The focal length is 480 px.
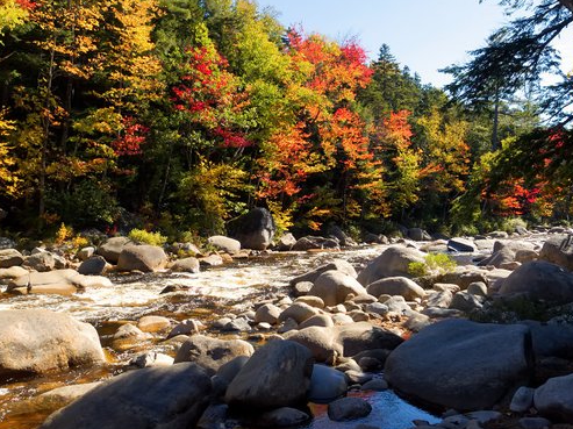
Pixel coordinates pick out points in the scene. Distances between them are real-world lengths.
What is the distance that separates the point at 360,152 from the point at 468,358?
21868mm

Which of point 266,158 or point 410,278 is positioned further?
point 266,158

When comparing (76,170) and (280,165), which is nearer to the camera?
(76,170)

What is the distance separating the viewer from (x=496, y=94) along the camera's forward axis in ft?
22.6

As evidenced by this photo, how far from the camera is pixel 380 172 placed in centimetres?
2685

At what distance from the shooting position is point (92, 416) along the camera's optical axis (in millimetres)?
4427

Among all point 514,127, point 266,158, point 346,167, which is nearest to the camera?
point 514,127

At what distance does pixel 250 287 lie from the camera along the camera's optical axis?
12.0m

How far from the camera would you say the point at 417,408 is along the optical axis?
5089 mm

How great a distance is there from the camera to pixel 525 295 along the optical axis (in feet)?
24.8

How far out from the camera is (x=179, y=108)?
18.9 metres

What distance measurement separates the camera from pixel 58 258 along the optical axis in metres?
13.8

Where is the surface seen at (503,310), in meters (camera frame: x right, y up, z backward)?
(3.05, -1.34, -6.76)

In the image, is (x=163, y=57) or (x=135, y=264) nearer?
(x=135, y=264)

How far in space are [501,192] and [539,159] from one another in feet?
6.35

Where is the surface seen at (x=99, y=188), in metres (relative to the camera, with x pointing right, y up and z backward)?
(-6.81, 0.98, -17.99)

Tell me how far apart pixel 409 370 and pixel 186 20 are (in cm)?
2208

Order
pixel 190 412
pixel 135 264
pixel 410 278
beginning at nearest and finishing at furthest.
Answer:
pixel 190 412 < pixel 410 278 < pixel 135 264

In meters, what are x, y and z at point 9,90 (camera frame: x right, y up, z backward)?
(-10.31, 4.68, -18.27)

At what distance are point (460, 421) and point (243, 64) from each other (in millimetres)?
20149

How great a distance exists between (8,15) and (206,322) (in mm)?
9451

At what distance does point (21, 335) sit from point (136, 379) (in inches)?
85.4

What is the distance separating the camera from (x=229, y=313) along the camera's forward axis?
929 cm
